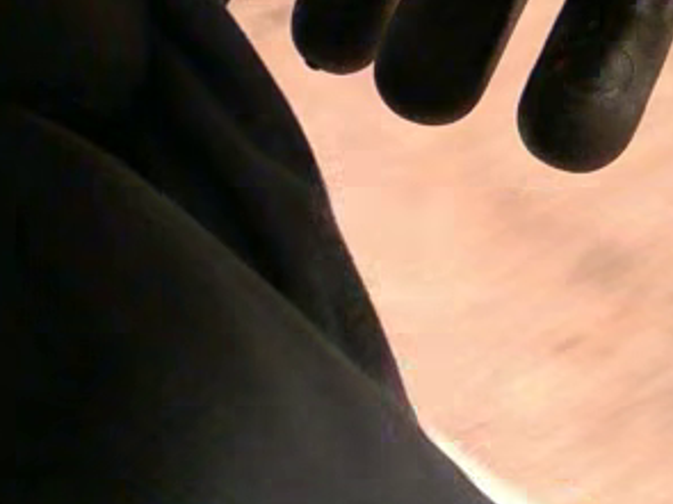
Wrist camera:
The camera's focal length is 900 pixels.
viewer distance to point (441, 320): 618 mm
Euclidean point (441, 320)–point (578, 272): 95 mm
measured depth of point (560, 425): 623 mm
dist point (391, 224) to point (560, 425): 175 mm
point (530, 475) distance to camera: 631 mm
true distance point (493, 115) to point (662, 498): 278 mm
